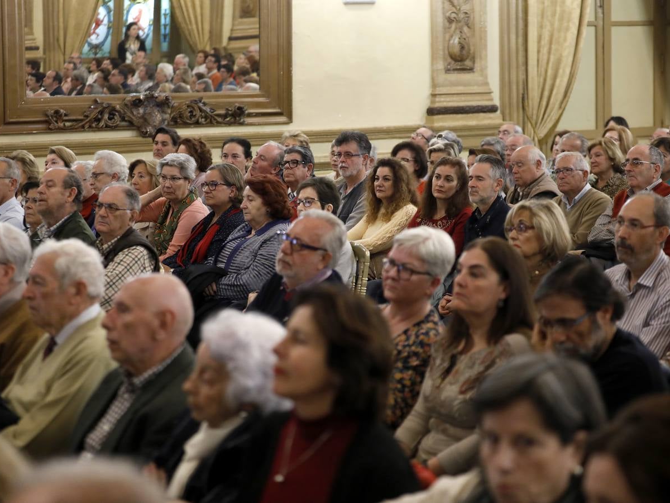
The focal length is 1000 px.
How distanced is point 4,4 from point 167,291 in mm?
6618

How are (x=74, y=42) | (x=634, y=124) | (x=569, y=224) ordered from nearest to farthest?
(x=569, y=224)
(x=74, y=42)
(x=634, y=124)

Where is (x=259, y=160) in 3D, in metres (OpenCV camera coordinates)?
(-0.55, -0.66, 7.35)

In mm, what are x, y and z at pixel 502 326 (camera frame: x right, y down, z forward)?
(478, 215, 2862)

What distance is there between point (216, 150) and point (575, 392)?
7.72 metres

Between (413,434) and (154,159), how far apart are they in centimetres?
553

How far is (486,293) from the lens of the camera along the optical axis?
9.38 feet

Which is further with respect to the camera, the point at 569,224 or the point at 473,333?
the point at 569,224

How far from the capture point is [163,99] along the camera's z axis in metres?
8.98

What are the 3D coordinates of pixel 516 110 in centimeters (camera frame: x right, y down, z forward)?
(182, -141, 1000)

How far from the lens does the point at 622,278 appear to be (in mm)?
3898

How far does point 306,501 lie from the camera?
6.72 ft

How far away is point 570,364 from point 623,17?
9929 millimetres

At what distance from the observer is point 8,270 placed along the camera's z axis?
350 cm

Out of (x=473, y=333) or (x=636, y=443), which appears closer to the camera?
(x=636, y=443)

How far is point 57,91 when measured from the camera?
875 centimetres

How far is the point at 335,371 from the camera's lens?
2086 mm

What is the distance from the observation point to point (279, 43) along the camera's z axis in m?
9.26

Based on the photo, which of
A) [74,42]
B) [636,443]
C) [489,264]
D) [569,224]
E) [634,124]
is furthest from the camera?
[634,124]

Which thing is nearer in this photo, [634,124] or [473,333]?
[473,333]

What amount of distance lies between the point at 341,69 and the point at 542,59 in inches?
83.5

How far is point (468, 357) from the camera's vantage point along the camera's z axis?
9.23ft

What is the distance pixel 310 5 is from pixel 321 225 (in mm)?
5929
